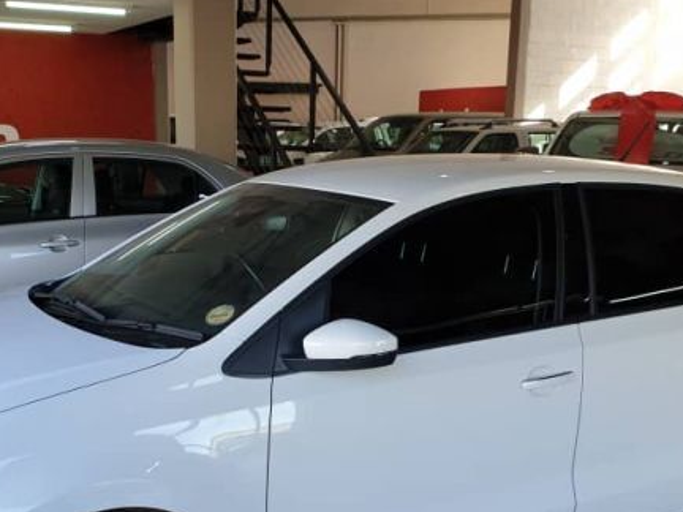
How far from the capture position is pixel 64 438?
7.95 ft

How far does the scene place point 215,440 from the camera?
2570mm

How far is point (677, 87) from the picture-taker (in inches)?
776

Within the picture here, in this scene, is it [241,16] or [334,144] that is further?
[334,144]

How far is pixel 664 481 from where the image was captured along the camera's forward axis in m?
3.37

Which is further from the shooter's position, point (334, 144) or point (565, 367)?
point (334, 144)

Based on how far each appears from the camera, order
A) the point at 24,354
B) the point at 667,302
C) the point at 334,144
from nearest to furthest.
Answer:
the point at 24,354, the point at 667,302, the point at 334,144

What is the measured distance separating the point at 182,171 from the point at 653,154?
6.05 m

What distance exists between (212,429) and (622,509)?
1556 millimetres

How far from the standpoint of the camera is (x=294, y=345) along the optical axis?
2724 millimetres

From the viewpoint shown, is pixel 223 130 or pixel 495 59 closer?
pixel 223 130

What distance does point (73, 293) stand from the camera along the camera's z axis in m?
3.45

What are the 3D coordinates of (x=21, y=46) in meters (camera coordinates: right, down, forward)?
(-4.69, -3.05, 14.27)

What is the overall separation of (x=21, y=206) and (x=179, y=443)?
3942 millimetres

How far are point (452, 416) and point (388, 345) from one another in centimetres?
39

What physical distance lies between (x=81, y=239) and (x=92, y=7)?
18.7 ft

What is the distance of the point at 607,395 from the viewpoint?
10.4 ft

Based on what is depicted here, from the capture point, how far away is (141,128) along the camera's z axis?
608 inches

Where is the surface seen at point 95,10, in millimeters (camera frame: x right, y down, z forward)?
(-2809, -2791, 11178)

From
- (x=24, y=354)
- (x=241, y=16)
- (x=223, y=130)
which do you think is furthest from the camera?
(x=241, y=16)

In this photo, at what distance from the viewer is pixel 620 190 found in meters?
3.46

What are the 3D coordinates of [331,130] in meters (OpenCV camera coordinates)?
(-0.17, -1.95, 15.26)

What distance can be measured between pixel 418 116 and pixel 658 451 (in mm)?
11982
